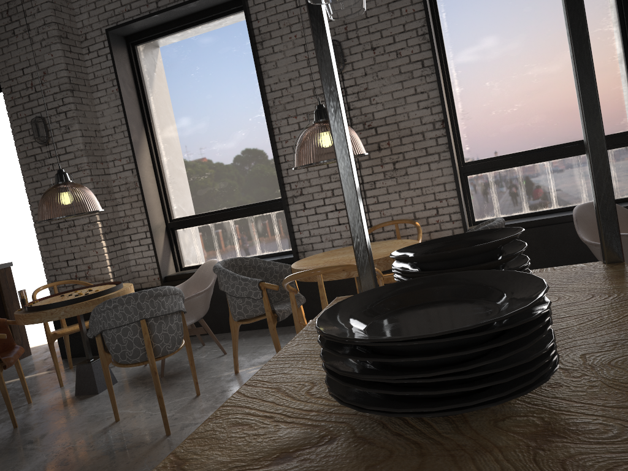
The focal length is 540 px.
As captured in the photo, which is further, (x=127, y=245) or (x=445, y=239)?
(x=127, y=245)

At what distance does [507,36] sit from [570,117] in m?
0.90

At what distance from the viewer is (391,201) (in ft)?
16.5

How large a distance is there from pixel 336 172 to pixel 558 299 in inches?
164

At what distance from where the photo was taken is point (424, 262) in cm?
98

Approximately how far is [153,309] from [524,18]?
3912mm

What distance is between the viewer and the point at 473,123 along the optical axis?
16.4 ft

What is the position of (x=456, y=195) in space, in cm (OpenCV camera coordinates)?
(127, -26, 483)

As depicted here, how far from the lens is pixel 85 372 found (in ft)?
14.9

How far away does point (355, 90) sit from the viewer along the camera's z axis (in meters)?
4.99

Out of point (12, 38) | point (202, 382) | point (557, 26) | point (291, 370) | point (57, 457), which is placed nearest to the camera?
point (291, 370)

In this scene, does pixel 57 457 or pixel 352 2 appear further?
pixel 57 457

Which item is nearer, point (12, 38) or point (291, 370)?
point (291, 370)

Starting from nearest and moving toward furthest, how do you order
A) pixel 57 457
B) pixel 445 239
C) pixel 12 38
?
pixel 445 239 → pixel 57 457 → pixel 12 38

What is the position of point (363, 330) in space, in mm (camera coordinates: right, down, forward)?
(68, 145, 744)

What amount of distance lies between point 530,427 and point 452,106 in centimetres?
470

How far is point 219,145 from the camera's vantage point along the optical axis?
5818mm

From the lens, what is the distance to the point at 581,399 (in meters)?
0.63

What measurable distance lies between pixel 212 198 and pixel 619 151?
3.94 meters

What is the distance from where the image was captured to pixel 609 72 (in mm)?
4594

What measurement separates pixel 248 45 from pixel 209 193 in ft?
5.29

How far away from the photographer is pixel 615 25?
14.9 feet

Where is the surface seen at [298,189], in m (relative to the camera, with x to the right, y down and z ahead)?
(-0.15, -0.34, 5.29)
